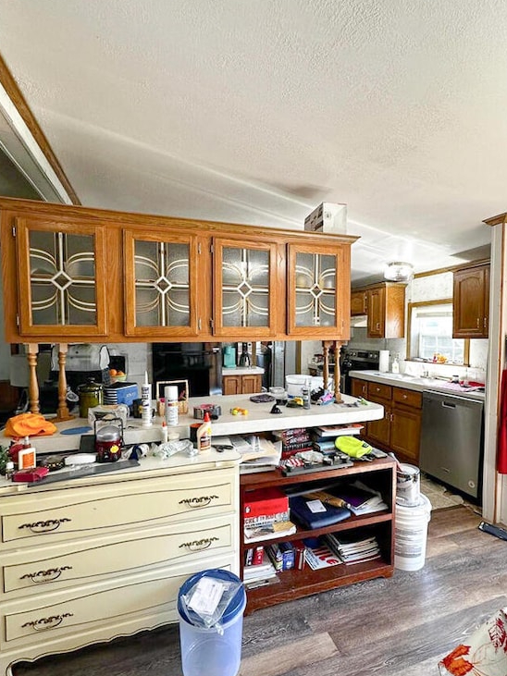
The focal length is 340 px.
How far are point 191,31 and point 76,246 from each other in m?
1.12

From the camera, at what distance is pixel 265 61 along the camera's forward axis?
135 cm

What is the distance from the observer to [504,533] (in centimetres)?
248

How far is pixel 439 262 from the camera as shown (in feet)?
13.3

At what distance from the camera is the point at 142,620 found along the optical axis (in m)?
1.52

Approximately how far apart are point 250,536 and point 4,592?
1.11m

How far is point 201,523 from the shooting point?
1601 millimetres

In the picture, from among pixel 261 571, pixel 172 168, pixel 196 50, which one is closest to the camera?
pixel 196 50

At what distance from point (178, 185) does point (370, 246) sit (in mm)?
2125

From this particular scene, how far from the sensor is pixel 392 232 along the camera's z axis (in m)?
3.16

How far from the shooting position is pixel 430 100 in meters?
1.46

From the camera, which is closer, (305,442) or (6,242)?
(6,242)

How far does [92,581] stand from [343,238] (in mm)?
2355

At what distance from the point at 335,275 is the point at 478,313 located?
181 cm

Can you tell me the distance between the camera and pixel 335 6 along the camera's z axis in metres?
1.10

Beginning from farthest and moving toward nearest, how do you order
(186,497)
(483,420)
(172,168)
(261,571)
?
(483,420)
(172,168)
(261,571)
(186,497)

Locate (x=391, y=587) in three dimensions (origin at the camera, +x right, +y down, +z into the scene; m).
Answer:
(0.85, 1.53, 1.98)

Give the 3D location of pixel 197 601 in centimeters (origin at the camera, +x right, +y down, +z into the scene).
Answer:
(-24, 114, 141)

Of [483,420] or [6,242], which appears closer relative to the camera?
[6,242]

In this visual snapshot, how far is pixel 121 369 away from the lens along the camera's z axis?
399 centimetres

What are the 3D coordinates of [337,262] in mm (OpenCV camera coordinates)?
(579, -516, 2329)

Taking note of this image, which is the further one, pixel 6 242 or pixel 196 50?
pixel 6 242

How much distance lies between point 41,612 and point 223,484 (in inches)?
36.0
